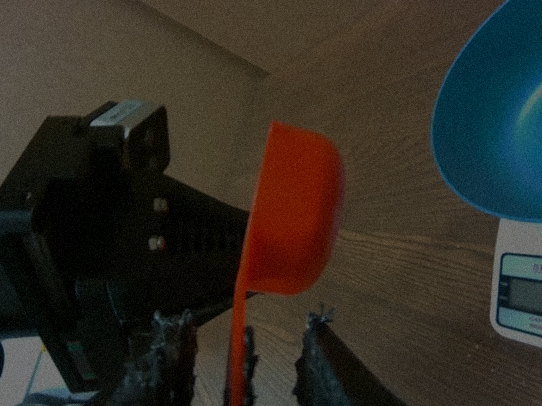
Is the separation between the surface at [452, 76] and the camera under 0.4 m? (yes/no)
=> Yes.
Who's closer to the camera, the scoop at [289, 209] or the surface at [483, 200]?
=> The scoop at [289, 209].
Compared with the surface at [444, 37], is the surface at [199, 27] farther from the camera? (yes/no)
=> Yes.
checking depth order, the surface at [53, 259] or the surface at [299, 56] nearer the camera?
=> The surface at [53, 259].
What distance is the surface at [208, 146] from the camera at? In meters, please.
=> 0.903 m.
